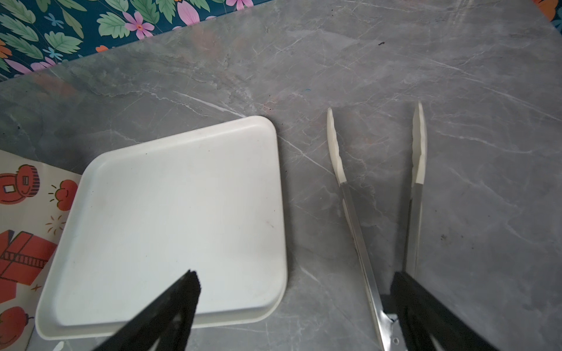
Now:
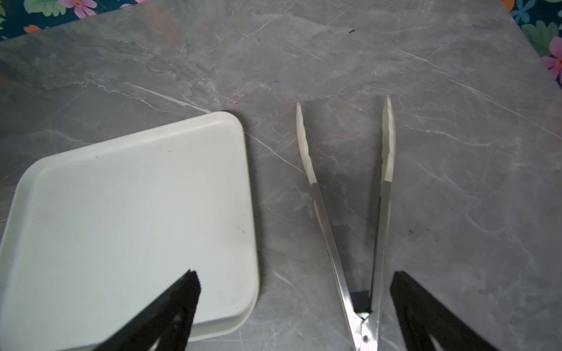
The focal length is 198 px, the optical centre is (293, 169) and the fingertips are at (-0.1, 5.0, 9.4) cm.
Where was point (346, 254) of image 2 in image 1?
[374, 255]
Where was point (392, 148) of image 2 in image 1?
[424, 151]
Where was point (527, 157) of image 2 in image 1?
out of view
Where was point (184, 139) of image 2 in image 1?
[222, 140]
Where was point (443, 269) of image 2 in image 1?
[480, 279]
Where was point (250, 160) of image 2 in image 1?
[282, 161]
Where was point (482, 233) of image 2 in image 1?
[525, 244]
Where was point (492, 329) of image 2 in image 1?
[538, 349]
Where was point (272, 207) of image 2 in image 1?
[301, 205]
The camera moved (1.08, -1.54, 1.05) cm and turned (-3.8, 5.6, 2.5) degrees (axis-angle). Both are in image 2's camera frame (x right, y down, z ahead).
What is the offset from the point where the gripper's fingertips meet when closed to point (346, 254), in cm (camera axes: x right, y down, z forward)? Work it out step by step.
Same point in image 1: (374, 255)
Lens distortion: small
Corrected for the turn = (374, 255) rotated by (3.8, -5.6, -2.5) degrees = (354, 234)
Shift in y = 234 − 254 = -20 px
Pixels from centre = 234 − 169 = 65 px
Depth = (focal length × move down − pixels from centre × move ahead) / shift = (198 × (-1.54) − 65 × 1.05) / (-20) = (-304.92 − 68.25) / (-20) = -373.17 / (-20) = 18.7 cm
Right of the camera ≈ 4.9 cm
Down from the camera ≈ 7.5 cm
Offset = (right, down, depth) − fingertips = (4.9, 7.5, 18.7) − (-0.1, 5.0, 9.4) = (5.0, 2.5, 9.3) cm
Between the fingers? no
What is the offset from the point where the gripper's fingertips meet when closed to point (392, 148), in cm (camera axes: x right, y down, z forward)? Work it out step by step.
Same point in image 1: (424, 151)
Lens distortion: small
Corrected for the turn = (424, 151) rotated by (3.8, -5.6, -2.5) degrees = (398, 134)
Shift in y = 134 − 148 = -14 px
Pixels from centre = 134 − 169 = -35 px
Depth = (focal length × move down − pixels from centre × move ahead) / shift = (198 × (-1.54) − (-35) × 1.05) / (-14) = (-304.92 − (-36.75)) / (-14) = -268.17 / (-14) = 19.2 cm
Right of the camera = (x − centre x) × depth / focal length = (392 − 293) × 19.2 / 198 = 9.6 cm
Down from the camera = (y − centre y) × depth / focal length = (148 − 169) × 19.2 / 198 = -2.0 cm
Offset = (right, down, depth) − fingertips = (9.6, -2.0, 19.2) − (-0.1, 5.0, 9.4) = (9.7, -7.0, 9.8) cm
Between the fingers? no
